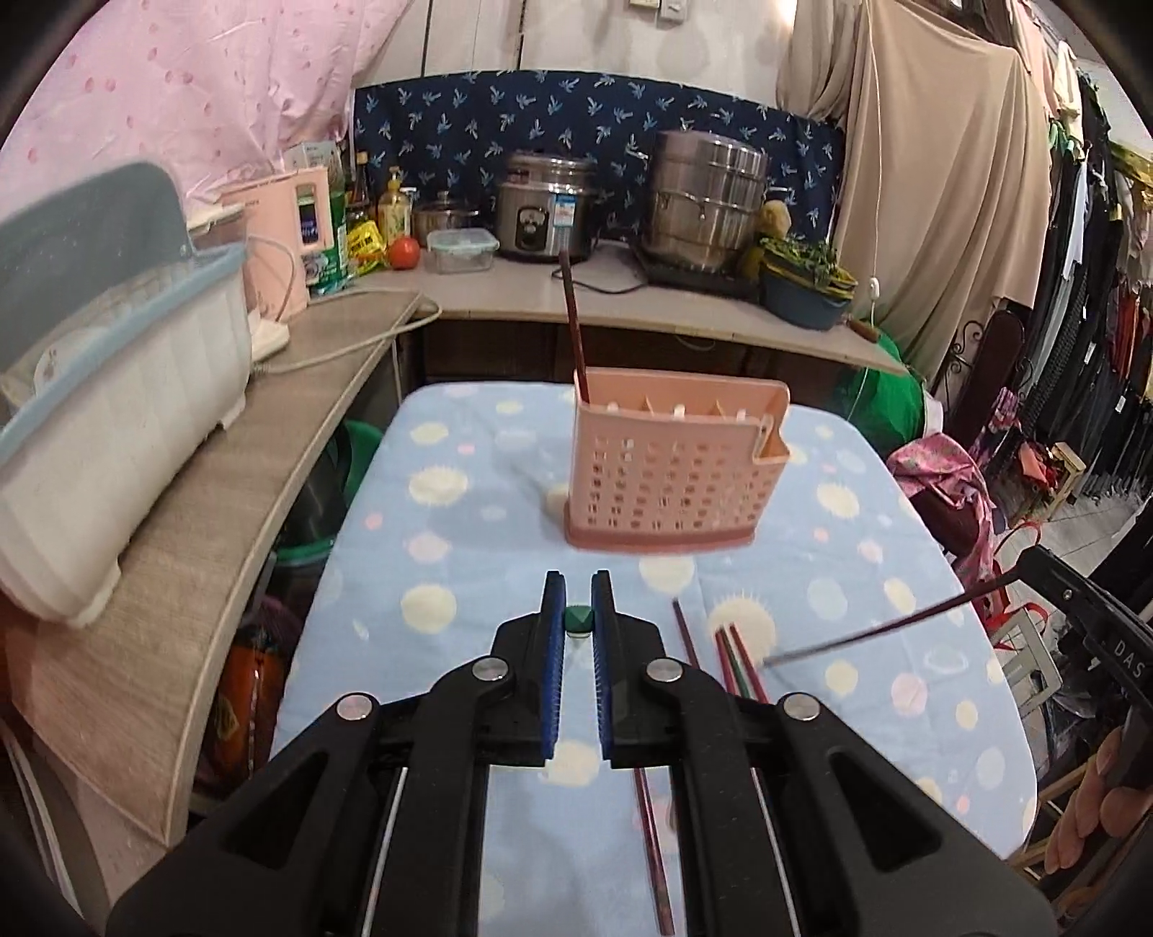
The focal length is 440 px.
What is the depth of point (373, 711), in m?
0.06
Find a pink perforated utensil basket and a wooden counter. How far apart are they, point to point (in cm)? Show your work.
Pink perforated utensil basket: pixel (671, 469), depth ≈ 33.4 cm
Wooden counter: pixel (238, 491), depth ≈ 30.6 cm
Offset across the image ≈ 37.0 cm
Depth offset = 33.4 - 30.6 = 2.8 cm
Distance = √(offset across the image² + depth offset²) = √(37.0² + 2.8²) = 37.1 cm
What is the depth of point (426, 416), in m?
0.53
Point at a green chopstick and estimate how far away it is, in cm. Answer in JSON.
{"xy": [577, 618], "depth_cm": 12.0}
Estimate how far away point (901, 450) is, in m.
0.95
